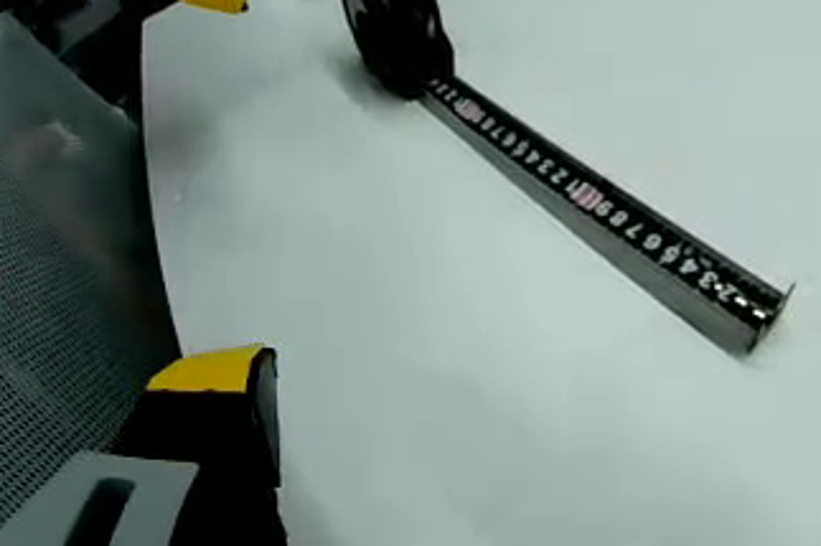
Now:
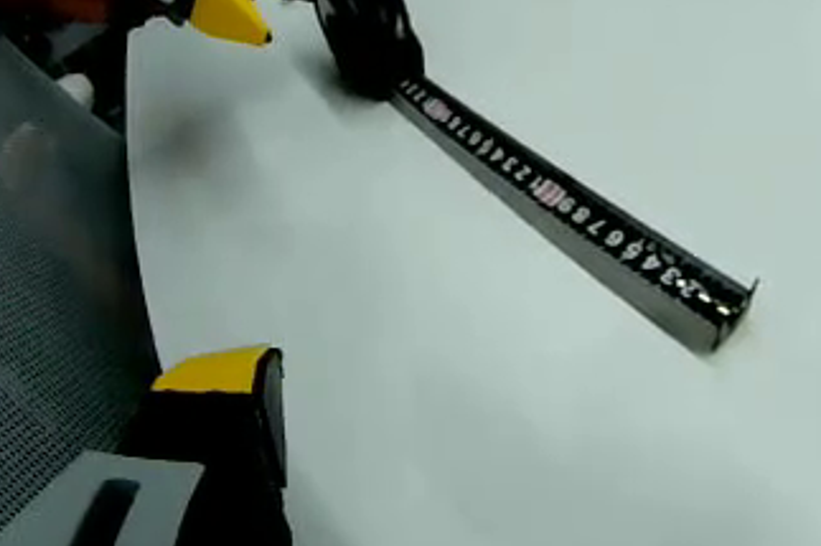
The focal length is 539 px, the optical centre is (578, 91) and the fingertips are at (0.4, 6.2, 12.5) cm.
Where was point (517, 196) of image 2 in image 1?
[553, 199]
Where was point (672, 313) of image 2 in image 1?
[709, 316]
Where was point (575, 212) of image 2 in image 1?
[613, 215]
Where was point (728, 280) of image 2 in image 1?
[764, 285]
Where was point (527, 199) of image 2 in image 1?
[564, 201]
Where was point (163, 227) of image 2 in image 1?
[182, 221]
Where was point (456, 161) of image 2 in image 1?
[489, 161]
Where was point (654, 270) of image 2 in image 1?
[692, 273]
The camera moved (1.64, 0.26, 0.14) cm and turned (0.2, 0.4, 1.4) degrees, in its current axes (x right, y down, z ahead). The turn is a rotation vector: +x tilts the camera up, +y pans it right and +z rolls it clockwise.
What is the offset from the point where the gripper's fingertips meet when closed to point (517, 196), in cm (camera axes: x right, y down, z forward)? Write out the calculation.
Match in image 1: (553, 199)
Lens distortion: small
With the camera's turn undone = (553, 199) rotated by (-0.2, -0.4, -1.4) degrees = (552, 202)
Shift in x = 552 − 517 = 35 px
Pixels from centre = 552 − 578 = -26 px
Depth = (focal length × move right − pixels from centre × move ahead) / shift = (539 × 1.64 − (-26) × 0.14) / 35 = (883.96 − (-3.64)) / 35 = 887.6 / 35 = 25.4 cm
Right of the camera ≈ -2.9 cm
Down from the camera ≈ 5.1 cm
From the fingertips = (right, down, depth) − fingertips = (-2.9, 5.1, 25.4) − (0.4, 6.2, 12.5) = (-3.3, -1.1, 12.9) cm
Is that point where the fingertips would close? no
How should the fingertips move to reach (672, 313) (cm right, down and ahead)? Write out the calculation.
Match in image 1: (709, 316)
Lens distortion: too large to triangulate
Depth ≈ 19.2 cm
Right of the camera ≈ 3.6 cm
Down from the camera ≈ 8.5 cm
From the fingertips = (right, down, depth) − fingertips = (3.6, 8.5, 19.2) − (0.4, 6.2, 12.5) = (3.2, 2.3, 6.7) cm
Is that point where the fingertips would close? no
